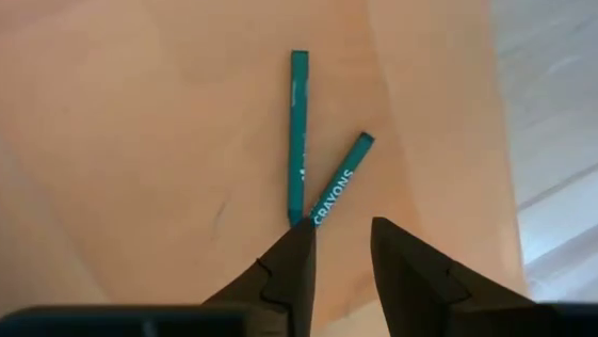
If I'm looking through this camera, how far away is the point at (439,86), in cm? Answer: 17.5
Roughly how much farther back than the point at (120,130) is the point at (587,214), in cm? Answer: 7.0
What's the camera depth reading for the point at (184,174), in cm? Answer: 16.2
